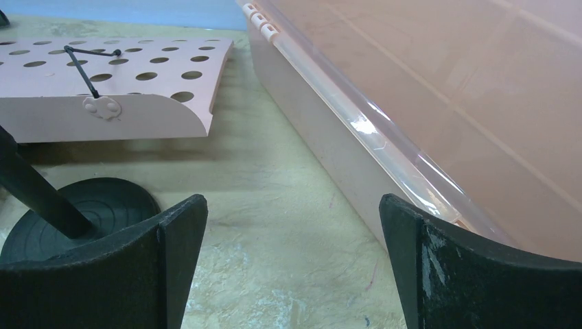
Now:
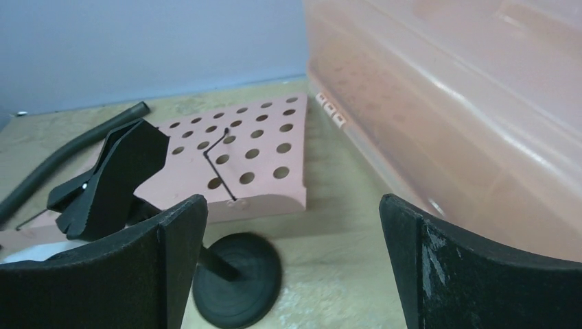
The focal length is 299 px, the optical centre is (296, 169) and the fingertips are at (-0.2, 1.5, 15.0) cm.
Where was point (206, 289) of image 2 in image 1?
[30, 246]
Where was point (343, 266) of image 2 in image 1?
[249, 230]
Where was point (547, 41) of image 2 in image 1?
out of view
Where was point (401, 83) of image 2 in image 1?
out of view
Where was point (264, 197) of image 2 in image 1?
[145, 99]
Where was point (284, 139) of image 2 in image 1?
[194, 68]
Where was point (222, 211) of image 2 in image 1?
[76, 117]
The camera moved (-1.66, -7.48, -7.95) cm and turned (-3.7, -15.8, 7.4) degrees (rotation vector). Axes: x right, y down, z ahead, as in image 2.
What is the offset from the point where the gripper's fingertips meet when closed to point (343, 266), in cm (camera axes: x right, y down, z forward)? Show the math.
Match in image 1: (249, 230)
Lens distortion: small
With the camera's turn undone = (249, 230) rotated by (3.7, 15.8, -7.4) degrees = (339, 210)
Disparity in y = 210 - 266 = -56 px
Pixels from centre = 210 - 169 = 41 px
Depth = (focal length × move down - pixels from centre × move ahead) / disparity = (299 × (-7.48) - 41 × (-7.95)) / (-56) = (-2236.52 - (-325.95)) / (-56) = -1910.57 / (-56) = 34.1 cm
Right of the camera = (x - centre x) × depth / focal length = (343 - 296) × 34.1 / 299 = 5.4 cm
Down from the camera = (y - centre y) × depth / focal length = (266 - 169) × 34.1 / 299 = 11.1 cm
Offset = (right, down, depth) - fingertips = (5.4, 11.1, 34.1) - (-0.2, 1.5, 15.0) = (5.6, 9.6, 19.1) cm
Between the fingers? no
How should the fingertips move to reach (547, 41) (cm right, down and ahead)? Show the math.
Match in image 1: out of view, so can't triangulate
Estimated depth ≈ 16.8 cm
Right of the camera ≈ 14.3 cm
Down from the camera ≈ -7.3 cm
Offset = (right, down, depth) - fingertips = (14.3, -7.3, 16.8) - (-0.2, 1.5, 15.0) = (14.5, -8.8, 1.8) cm
Between the fingers? no
